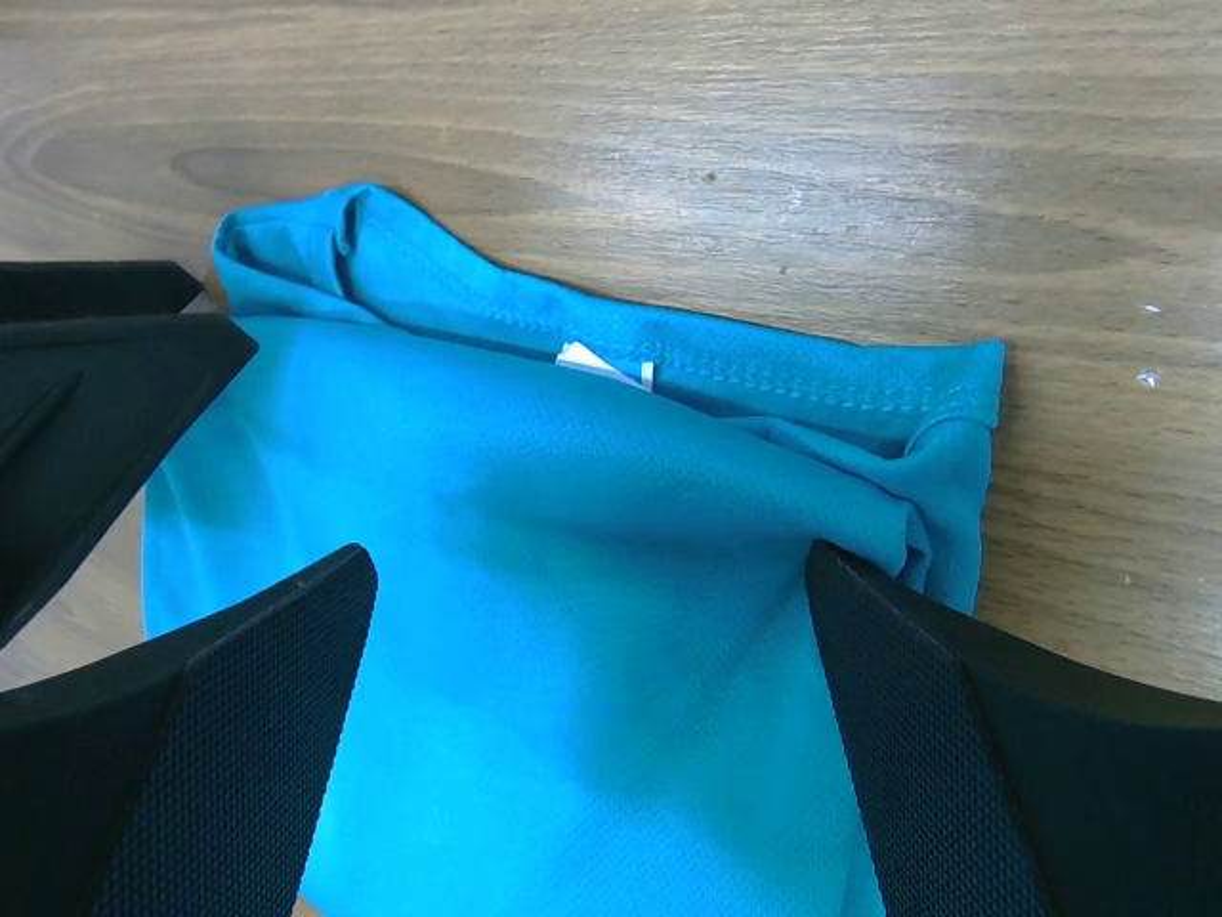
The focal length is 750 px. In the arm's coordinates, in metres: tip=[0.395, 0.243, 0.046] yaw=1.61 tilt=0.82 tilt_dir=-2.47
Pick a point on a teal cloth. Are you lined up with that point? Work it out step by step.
Teal cloth: at (592, 726)
Spot straight below the gripper: (606, 550)
Offset right in the image: about -0.003 m
Offset up in the image: about -0.040 m
Image right, in the arm's axes = (cos(yaw), sin(yaw)) = (cos(1.61), sin(1.61)) = (-0.039, 0.999)
Image up, in the arm's axes = (-sin(yaw), cos(yaw)) = (-0.999, -0.039)
Move = offset right * image right + offset up * image up = -0.003 * (-0.039, 0.999) + (-0.040) * (-0.999, -0.039) = (0.040, -0.001) m
Target = tip + move = (0.395, 0.243) + (0.040, -0.001) = (0.435, 0.242) m
Length of the move = sqrt(0.040^2 + (-0.001)^2) = 0.040 m
Lined up (within 0.02 m)? 0.040 >= 0.02, so no
